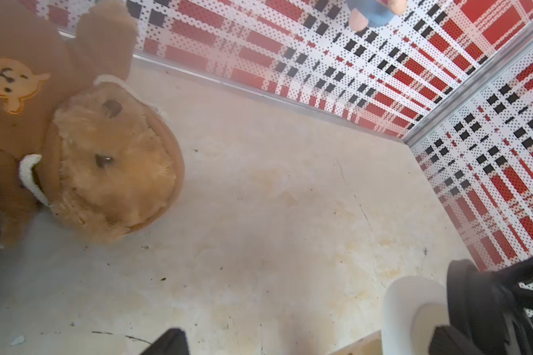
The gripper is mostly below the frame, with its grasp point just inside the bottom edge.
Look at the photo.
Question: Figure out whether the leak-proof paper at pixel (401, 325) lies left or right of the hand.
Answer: Right.

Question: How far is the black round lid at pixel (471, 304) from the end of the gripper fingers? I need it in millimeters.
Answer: 104 millimeters.

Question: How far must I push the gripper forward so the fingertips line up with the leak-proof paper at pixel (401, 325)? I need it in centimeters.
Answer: 5.8 centimeters.

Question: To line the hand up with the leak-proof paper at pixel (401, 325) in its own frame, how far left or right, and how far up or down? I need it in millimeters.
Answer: Right: 59 millimeters, down: 68 millimeters.

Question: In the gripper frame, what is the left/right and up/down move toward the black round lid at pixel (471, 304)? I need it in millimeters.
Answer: Right: 87 millimeters, down: 34 millimeters.

